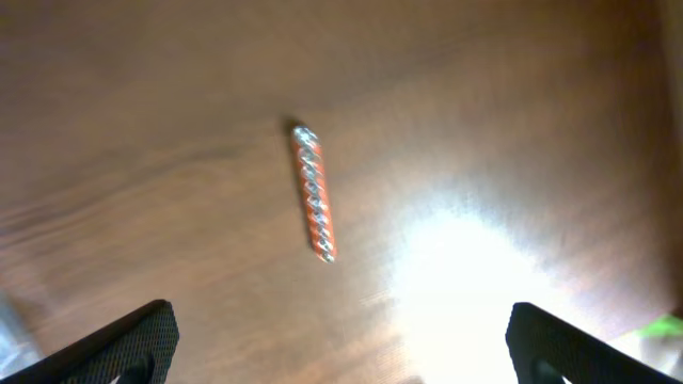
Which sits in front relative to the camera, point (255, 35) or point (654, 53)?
point (255, 35)
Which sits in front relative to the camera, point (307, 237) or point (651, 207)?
point (307, 237)
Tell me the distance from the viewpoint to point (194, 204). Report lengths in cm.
approximately 30.3 cm
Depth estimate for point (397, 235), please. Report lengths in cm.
approximately 33.9 cm
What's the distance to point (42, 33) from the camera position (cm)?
approximately 26.1 cm
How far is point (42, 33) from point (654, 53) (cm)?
approximately 55.0 cm
